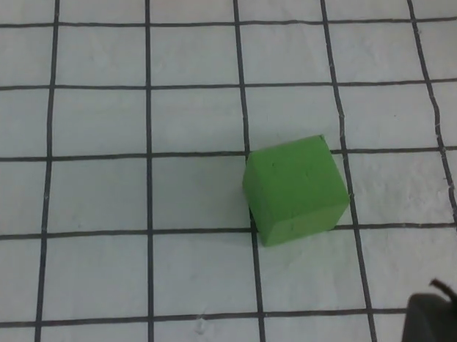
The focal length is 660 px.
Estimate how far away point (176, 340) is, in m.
0.29
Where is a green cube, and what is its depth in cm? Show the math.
Location: (295, 188)
Edges: (248, 203), (341, 176)
Apparent span = sqrt((341 - 248)^2 + (203 - 176)^2) = 97 px
True span ≈ 4.4 cm
Depth = focal length * true span / apparent span = 660 * 4.4 / 97 = 29.9 cm
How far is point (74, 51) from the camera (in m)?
0.35
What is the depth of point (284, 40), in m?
0.36
